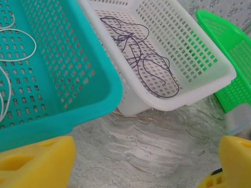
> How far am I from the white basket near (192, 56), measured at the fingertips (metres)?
0.339 metres
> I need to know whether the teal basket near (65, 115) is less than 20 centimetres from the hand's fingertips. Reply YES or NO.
YES
